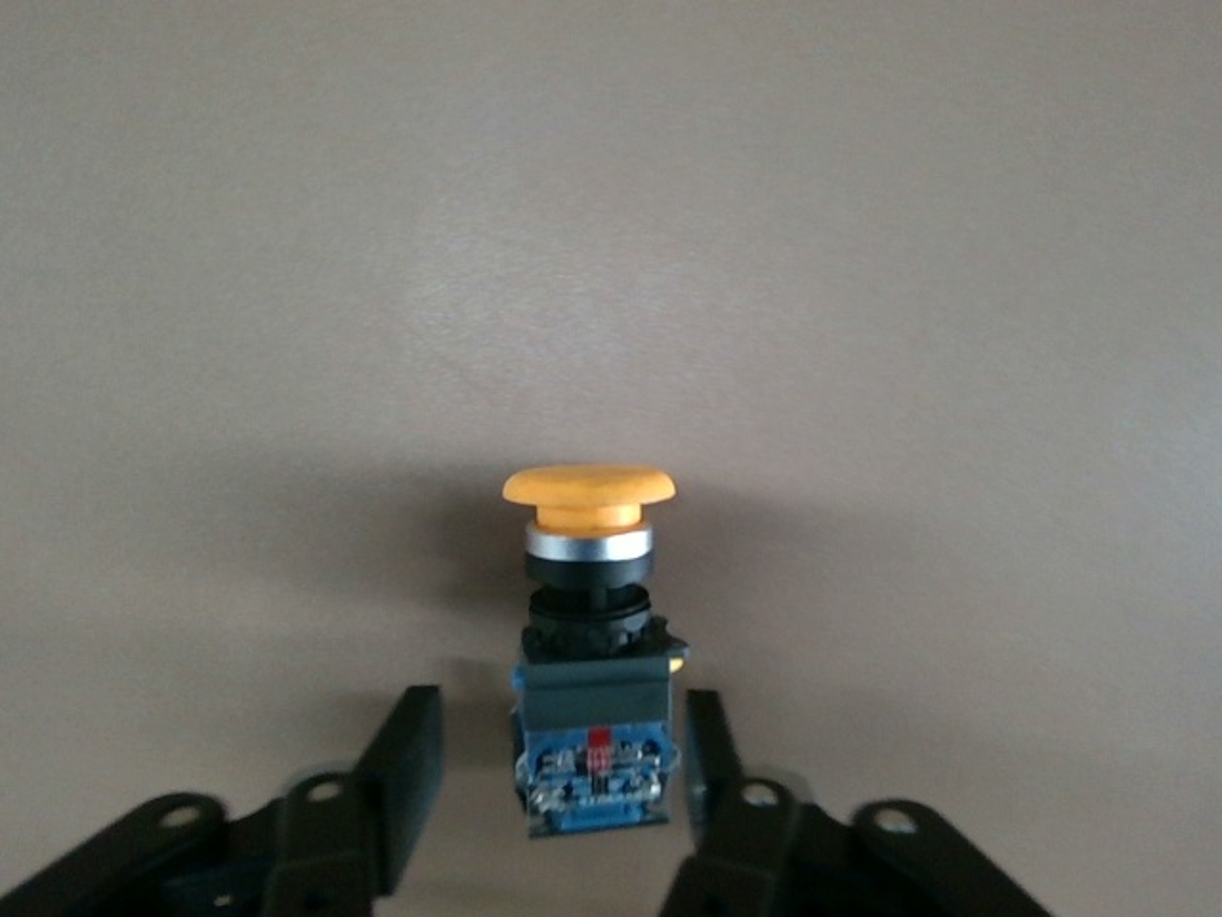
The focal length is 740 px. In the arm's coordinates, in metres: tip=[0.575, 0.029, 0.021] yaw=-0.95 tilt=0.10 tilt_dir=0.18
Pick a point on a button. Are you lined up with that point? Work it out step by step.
Button: pixel (589, 640)
Spot straight below the gripper: (567, 730)
Offset right in the image ≈ 0.005 m
Offset up in the image ≈ 0.020 m
Image right, in the arm's axes = (cos(yaw), sin(yaw)) = (cos(-0.95), sin(-0.95)) = (0.582, -0.813)
Image up, in the arm's axes = (-sin(yaw), cos(yaw)) = (0.813, 0.582)
Move = offset right × image right + offset up × image up = 0.005 × (0.582, -0.813) + 0.020 × (0.813, 0.582) = (0.019, 0.008) m
New position = tip + move = (0.575, 0.029) + (0.019, 0.008) = (0.594, 0.037) m
Length of the move = √(0.019² + 0.008²) = 0.021 m
Lined up (within 0.02 m)? 0.021 ≥ 0.02, so no
